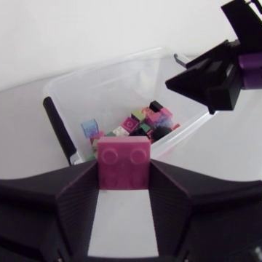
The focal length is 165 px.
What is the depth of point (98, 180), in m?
0.093
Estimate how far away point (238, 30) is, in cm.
11.5
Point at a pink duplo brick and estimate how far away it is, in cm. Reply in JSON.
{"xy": [124, 156], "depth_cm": 9.1}
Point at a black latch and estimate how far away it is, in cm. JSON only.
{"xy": [59, 131], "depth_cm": 18.5}
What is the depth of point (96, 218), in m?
0.275
